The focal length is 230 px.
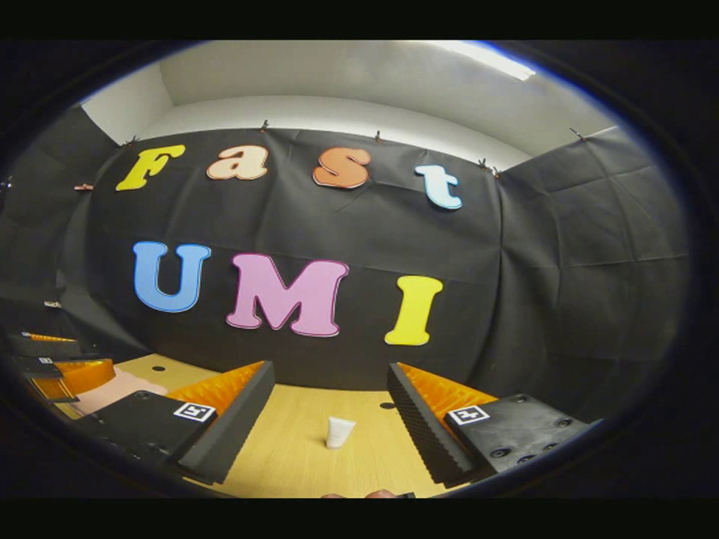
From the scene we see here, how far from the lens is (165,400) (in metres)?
0.05

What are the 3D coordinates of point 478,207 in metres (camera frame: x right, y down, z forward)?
(0.512, -0.305, 0.820)

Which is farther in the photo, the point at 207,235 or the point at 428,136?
the point at 428,136

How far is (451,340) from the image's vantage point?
30.86 inches

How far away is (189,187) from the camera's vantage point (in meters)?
0.62

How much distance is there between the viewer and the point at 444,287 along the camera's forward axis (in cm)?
77.6

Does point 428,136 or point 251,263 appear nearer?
point 251,263

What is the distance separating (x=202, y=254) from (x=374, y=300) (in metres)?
0.61

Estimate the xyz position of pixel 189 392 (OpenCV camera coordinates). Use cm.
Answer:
(-8.3, 6.9, 7.0)

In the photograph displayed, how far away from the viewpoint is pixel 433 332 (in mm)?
767

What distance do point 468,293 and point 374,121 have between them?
0.96 m

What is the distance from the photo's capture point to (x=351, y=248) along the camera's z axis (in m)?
0.72

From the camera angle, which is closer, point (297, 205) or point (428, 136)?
point (297, 205)

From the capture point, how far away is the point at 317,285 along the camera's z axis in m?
0.69

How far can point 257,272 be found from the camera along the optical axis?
0.66m

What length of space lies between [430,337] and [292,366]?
505mm

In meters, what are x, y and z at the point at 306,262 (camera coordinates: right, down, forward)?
(-0.162, -0.026, 0.692)

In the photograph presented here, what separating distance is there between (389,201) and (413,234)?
0.506 ft

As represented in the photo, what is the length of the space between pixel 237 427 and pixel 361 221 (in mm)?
716

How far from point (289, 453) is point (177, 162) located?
3.903ft

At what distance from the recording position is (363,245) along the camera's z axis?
726mm
